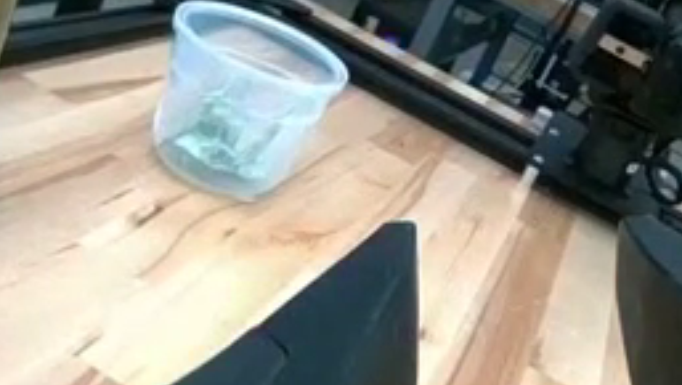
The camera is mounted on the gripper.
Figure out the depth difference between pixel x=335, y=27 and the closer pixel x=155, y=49 19.8 centimetres
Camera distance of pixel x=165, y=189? 49.5 centimetres
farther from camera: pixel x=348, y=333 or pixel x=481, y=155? pixel x=481, y=155
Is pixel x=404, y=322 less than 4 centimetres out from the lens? no
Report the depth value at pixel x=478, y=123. 79.5 centimetres
